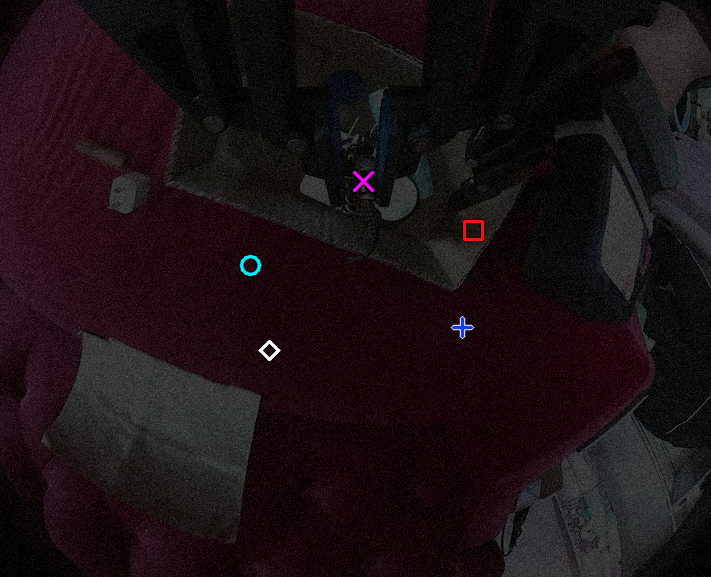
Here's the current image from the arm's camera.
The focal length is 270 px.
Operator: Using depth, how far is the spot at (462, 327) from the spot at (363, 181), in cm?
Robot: roughly 25.2 cm
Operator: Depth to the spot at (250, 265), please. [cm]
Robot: roughly 23.0 cm
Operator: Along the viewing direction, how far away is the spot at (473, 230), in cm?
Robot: roughly 18.7 cm
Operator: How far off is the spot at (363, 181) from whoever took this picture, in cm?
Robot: roughly 11.0 cm
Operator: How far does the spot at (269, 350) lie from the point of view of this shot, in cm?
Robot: roughly 28.6 cm
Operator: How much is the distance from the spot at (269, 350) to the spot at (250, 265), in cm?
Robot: roughly 11.0 cm
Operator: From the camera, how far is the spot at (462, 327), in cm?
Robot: roughly 30.5 cm
